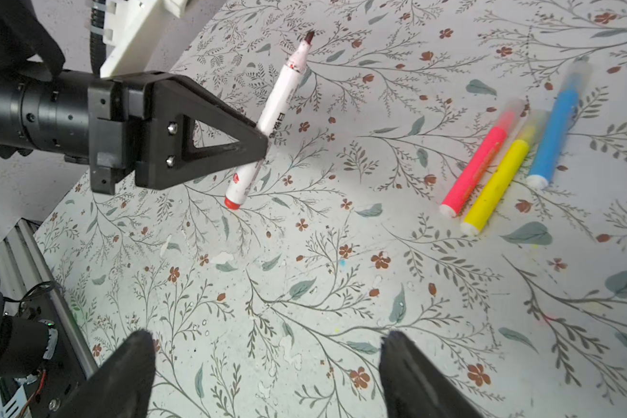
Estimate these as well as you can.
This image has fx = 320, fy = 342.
Splitting the photo into two halves along a vertical line through the gripper, is the blue pen at (580, 70) found in the right or left part?
right
To centre the yellow pen at (532, 130) by extending the frame, which side should I extend, left or right?
right
For a person facing the camera, which one is on their left, the blue pen at (580, 70) or the pink pen at (458, 194)?
the blue pen
If a hand at the photo's centre retreats from the yellow pen at (532, 130), does it go left or right?
left
